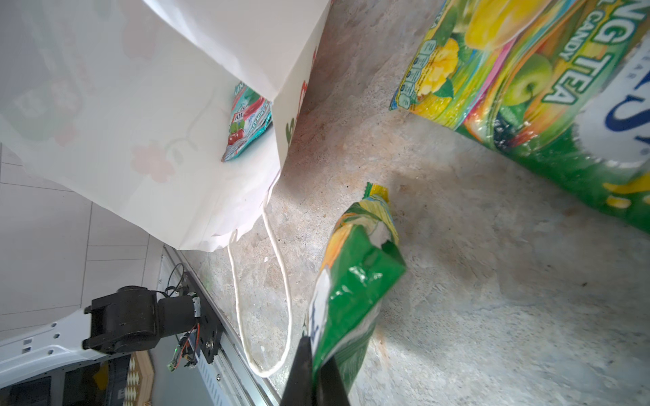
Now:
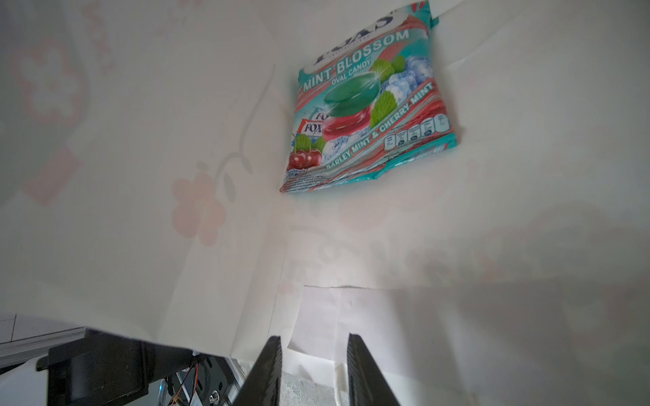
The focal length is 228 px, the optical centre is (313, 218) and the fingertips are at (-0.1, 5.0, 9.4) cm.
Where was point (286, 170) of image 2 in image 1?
[226, 148]
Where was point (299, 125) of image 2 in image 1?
[232, 118]
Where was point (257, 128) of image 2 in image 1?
[200, 123]
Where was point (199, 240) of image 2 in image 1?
[151, 177]
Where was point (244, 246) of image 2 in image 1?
[190, 190]
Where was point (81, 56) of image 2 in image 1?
[77, 85]
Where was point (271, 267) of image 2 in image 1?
[211, 203]
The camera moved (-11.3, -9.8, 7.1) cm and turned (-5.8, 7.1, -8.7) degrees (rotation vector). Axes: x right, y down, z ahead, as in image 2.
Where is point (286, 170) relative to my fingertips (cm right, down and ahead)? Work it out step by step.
Match in image 1: (226, 148)
Lens distortion: small
Corrected for the turn = (226, 148) rotated by (5.8, -7.1, 8.7) degrees = (202, 101)
Disparity in x = 202 - 286 = -84 px
Pixels from centre = 202 - 313 = -111 px
Depth = (focal length · move right - pixels from centre · move ahead) / disparity = (228 · (-11.3) - (-111) · 7.1) / (-84) = (-2576.4 - (-788.1)) / (-84) = -1788.3 / (-84) = 21.3 cm
Right of the camera ≈ -2.5 cm
Down from the camera ≈ -4.2 cm
From the fingertips = (right, down, depth) - fingertips = (-2.5, -4.2, 21.3) - (-0.1, 5.0, 9.4) = (-2.4, -9.2, 11.9) cm
Would closing now pinch that exact spot? no
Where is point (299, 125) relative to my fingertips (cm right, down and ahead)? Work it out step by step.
Match in image 1: (232, 118)
Lens distortion: small
Corrected for the turn = (232, 118) rotated by (5.8, -7.1, 8.7) degrees = (213, 68)
Disparity in x = 213 - 299 = -86 px
Pixels from centre = 213 - 313 = -100 px
Depth = (focal length · move right - pixels from centre · move ahead) / disparity = (228 · (-11.3) - (-100) · 7.1) / (-86) = (-2576.4 - (-710)) / (-86) = -1866.4 / (-86) = 21.7 cm
Right of the camera ≈ -1.3 cm
Down from the camera ≈ -8.3 cm
From the fingertips = (right, down, depth) - fingertips = (-1.3, -8.3, 21.7) - (-0.1, 5.0, 9.4) = (-1.2, -13.3, 12.3) cm
Would closing now pinch that exact spot? no
